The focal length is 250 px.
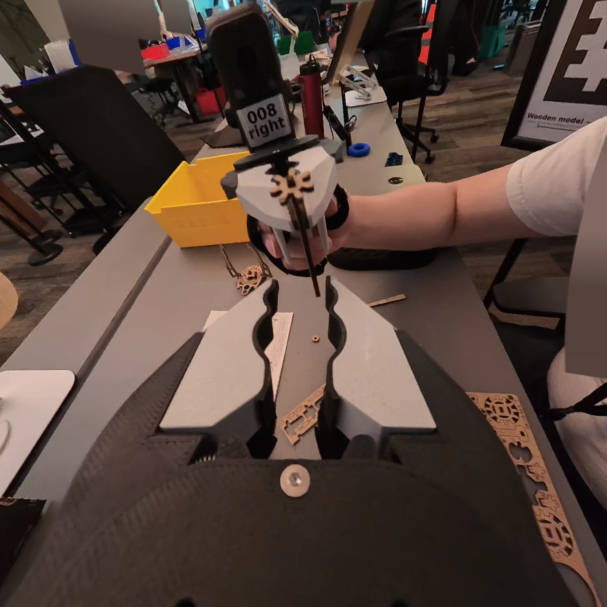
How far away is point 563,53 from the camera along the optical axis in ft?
1.520

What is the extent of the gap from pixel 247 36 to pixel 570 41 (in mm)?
644

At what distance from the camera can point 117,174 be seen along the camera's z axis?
82.0 cm

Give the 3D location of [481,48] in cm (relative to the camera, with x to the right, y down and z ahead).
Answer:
(235.5, -338.3, 337.9)

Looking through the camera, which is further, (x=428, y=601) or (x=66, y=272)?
(x=66, y=272)

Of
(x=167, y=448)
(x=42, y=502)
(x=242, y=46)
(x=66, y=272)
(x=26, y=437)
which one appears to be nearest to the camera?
(x=167, y=448)

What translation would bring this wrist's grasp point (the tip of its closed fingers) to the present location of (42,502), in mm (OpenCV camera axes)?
(-283, 230, 123)

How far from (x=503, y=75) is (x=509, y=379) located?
14.636ft

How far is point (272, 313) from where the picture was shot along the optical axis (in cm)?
12.2

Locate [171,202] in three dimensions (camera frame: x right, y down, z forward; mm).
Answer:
(-285, -218, 550)

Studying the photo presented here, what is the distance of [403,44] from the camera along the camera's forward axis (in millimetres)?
1545

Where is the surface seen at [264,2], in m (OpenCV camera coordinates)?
(-0.232, -1.790, 1.513)

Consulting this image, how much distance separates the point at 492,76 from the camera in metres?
3.063

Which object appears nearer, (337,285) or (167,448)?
(167,448)

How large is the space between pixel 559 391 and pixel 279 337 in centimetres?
39.3

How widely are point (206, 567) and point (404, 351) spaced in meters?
0.071

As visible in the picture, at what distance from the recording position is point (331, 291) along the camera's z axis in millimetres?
120

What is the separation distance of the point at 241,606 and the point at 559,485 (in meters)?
0.331

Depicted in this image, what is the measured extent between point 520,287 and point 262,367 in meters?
0.604

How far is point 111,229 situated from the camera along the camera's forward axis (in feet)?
5.913

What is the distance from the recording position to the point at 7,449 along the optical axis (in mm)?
325

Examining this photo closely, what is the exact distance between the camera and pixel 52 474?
30.1 cm

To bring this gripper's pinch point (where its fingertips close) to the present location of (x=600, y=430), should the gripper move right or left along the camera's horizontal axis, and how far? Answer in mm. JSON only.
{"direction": "right", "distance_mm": 333}

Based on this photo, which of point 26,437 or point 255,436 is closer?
point 255,436

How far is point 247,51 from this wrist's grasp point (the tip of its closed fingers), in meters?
0.168

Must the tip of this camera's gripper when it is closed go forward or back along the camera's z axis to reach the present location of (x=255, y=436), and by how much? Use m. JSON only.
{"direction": "forward", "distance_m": 0.132}

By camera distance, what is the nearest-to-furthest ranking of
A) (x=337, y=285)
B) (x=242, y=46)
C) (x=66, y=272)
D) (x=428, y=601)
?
(x=428, y=601) → (x=337, y=285) → (x=242, y=46) → (x=66, y=272)
